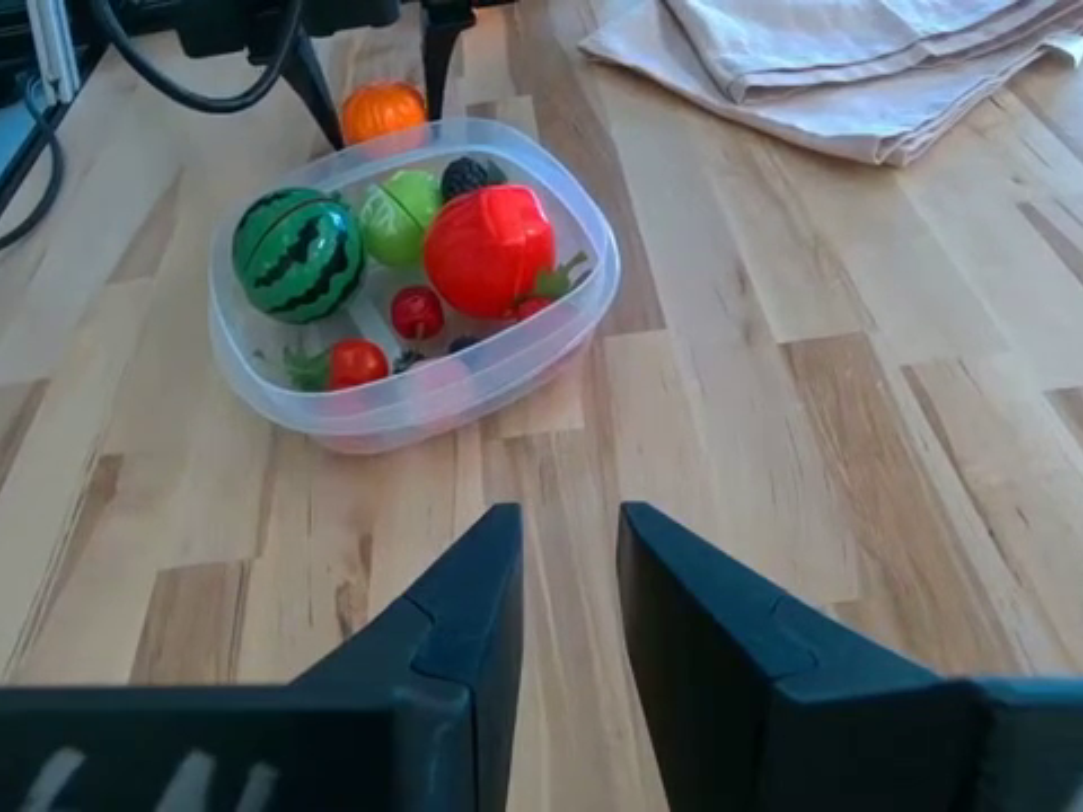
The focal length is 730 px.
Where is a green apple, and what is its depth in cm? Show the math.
Location: (402, 199)
Opposite edges: (380, 260), (414, 169)
Size in pixels = sqrt((414 - 380)^2 + (260 - 169)^2) = 97 px
Real size ≈ 4.5 cm
Distance from the camera = focal length * real size / size in pixels = 730 * 4.5 / 97 = 33.9 cm
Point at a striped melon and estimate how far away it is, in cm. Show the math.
Location: (298, 256)
Opposite edges: (277, 190), (319, 317)
Size in pixels = sqrt((319 - 277)^2 + (317 - 190)^2) = 134 px
Real size ≈ 5.7 cm
Distance from the camera = focal length * real size / size in pixels = 730 * 5.7 / 134 = 31.1 cm
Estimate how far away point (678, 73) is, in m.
0.454
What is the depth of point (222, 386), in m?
0.340
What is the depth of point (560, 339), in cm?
26.6
